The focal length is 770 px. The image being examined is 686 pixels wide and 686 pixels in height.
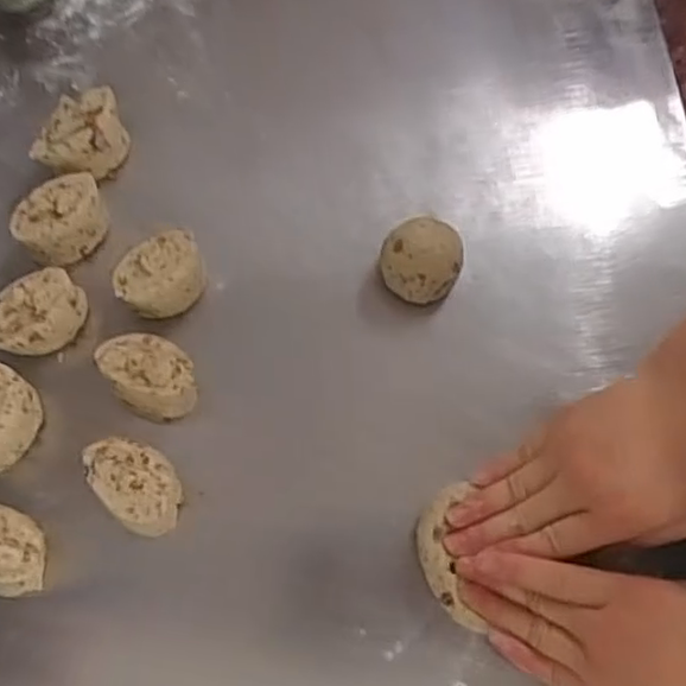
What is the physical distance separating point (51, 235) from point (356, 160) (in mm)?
215

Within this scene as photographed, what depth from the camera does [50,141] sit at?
0.50 m

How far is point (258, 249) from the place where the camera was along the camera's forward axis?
53.1cm

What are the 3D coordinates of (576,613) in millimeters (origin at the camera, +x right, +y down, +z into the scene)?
(120, 139, 411)

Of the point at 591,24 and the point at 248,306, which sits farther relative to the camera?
the point at 591,24

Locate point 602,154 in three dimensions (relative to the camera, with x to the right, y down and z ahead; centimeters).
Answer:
(18.8, -13.7, 56.8)

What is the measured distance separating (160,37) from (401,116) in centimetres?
18.9

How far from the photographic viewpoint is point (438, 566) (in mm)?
441

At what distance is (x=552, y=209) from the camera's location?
53.9 centimetres

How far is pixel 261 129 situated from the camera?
55.3cm

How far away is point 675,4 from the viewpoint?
933 millimetres

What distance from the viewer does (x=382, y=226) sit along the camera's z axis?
0.54 m

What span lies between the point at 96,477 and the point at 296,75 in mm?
322

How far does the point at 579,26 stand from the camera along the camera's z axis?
59.1 centimetres

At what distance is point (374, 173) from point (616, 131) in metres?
0.18

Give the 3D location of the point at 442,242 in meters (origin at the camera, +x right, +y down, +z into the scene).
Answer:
(0.060, -0.061, 0.472)

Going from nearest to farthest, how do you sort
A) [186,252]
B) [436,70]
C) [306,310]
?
[186,252] → [306,310] → [436,70]

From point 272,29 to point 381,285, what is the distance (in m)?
0.23

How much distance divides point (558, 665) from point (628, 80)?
1.348ft

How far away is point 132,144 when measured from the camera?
542mm

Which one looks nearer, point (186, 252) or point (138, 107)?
point (186, 252)

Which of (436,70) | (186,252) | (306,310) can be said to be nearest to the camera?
(186,252)
